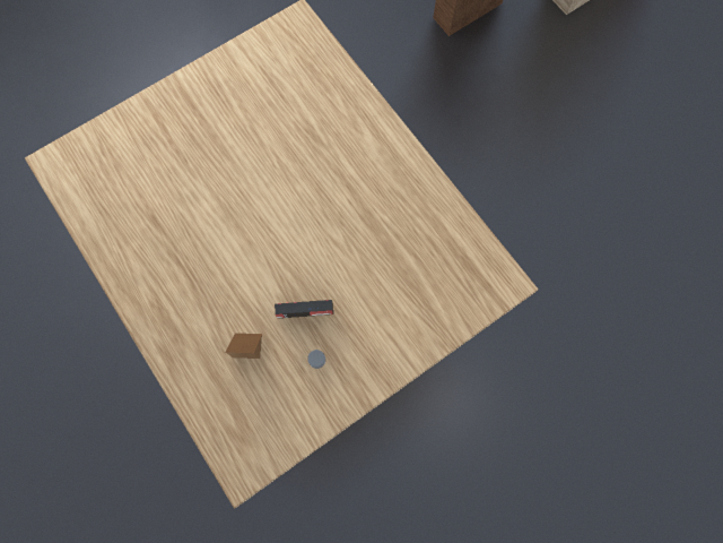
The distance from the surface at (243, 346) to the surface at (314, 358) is 12 cm.
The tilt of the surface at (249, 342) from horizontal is 55°.
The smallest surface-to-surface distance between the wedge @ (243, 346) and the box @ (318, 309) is 4 cm.
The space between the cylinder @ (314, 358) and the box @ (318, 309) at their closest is 6 cm.
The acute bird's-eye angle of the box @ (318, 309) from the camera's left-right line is 4°.
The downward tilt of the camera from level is 74°.
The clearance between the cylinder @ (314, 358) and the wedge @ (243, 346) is 9 cm.
